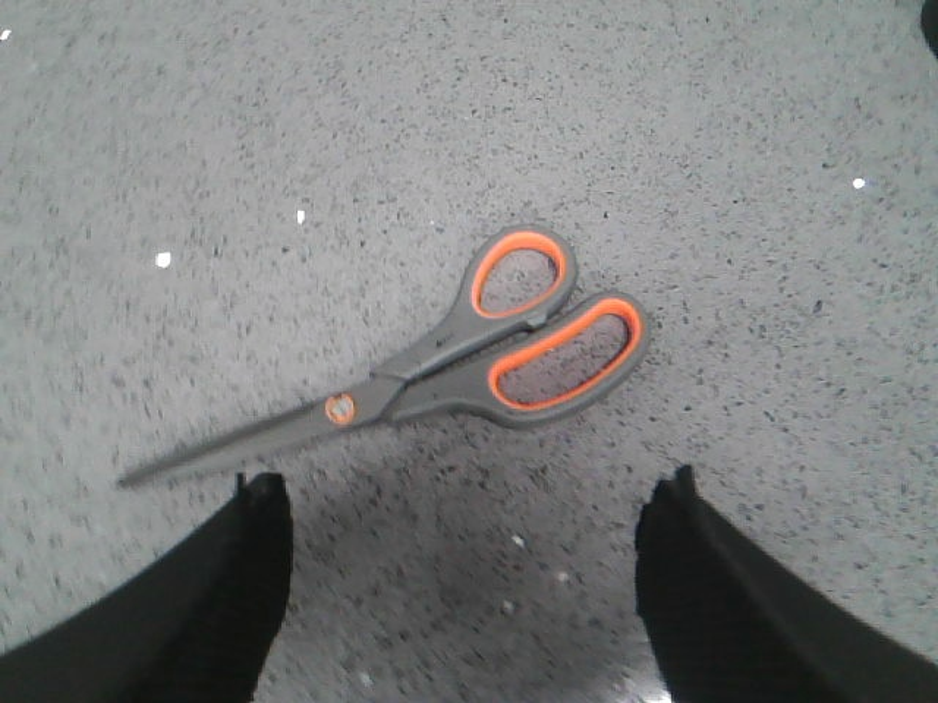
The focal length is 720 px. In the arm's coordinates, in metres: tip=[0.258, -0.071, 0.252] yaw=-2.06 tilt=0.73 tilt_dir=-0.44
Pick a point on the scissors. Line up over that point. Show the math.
Scissors: at (415, 384)
Going straight down, the gripper lands at: (468, 570)
Gap right in the picture ~ -0.021 m
Gap up in the picture ~ 0.063 m
Picture right, in the arm's axes = (cos(yaw), sin(yaw)) = (cos(-2.06), sin(-2.06)) = (-0.470, -0.883)
Picture up, in the arm's axes = (-sin(yaw), cos(yaw)) = (0.883, -0.470)
Move = gap right * picture right + gap up * picture up = -0.021 * (-0.470, -0.883) + 0.063 * (0.883, -0.470) = (0.065, -0.011) m
Goal = tip + move = (0.258, -0.071) + (0.065, -0.011) = (0.323, -0.082) m
Length of the move = sqrt(0.065**2 + (-0.011)**2) = 0.066 m
Lined up already (within 0.02 m)? 0.066 >= 0.02, so no
